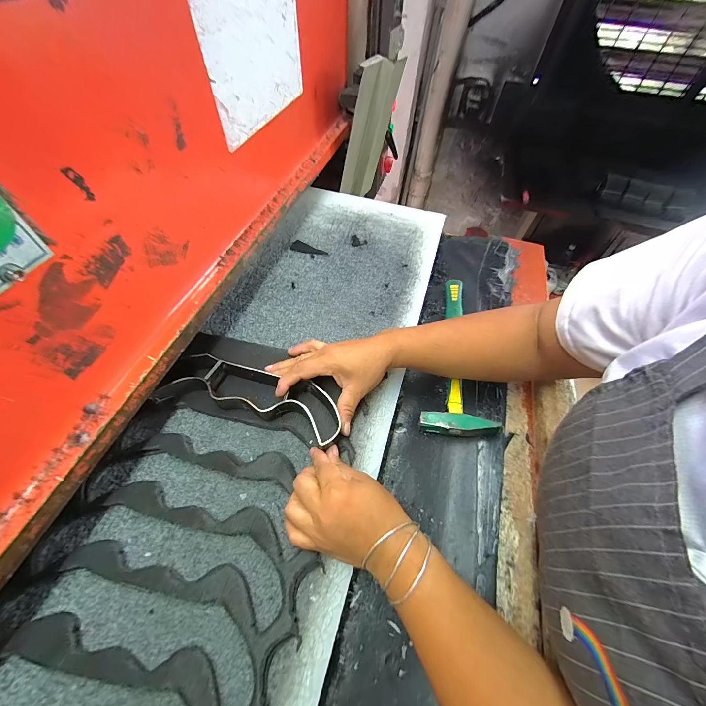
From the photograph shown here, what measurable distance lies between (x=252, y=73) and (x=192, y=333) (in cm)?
33.9

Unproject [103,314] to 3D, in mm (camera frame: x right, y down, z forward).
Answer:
(-229, -35, 276)

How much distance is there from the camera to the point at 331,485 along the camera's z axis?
281 mm

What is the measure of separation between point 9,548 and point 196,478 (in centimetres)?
14.0

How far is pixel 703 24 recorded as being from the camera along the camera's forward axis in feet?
3.715

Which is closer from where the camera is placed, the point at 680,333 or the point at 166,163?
the point at 680,333

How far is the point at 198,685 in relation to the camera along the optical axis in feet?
0.805

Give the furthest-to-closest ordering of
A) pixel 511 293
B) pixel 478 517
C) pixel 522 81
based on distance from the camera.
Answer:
pixel 522 81, pixel 511 293, pixel 478 517

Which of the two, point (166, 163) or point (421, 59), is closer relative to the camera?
point (166, 163)

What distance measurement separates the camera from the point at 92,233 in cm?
25.1

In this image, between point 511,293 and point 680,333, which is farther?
point 511,293

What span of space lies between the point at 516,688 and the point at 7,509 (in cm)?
40.2

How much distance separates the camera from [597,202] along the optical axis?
1.251 metres

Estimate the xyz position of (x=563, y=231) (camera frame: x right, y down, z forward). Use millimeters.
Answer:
(1288, -745, 1845)

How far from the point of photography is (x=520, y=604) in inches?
11.95

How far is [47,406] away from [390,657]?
384 mm

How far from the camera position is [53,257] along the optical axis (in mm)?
226

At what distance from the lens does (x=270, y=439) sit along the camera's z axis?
36.8 centimetres

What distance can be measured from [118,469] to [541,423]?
514mm

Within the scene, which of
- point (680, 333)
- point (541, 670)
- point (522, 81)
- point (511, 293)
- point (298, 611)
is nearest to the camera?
point (680, 333)

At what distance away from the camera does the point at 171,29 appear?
0.889 feet

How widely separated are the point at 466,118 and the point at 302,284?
64.09 inches

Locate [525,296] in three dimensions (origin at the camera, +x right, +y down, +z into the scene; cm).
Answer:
(30.9, -10.2, 54.0)
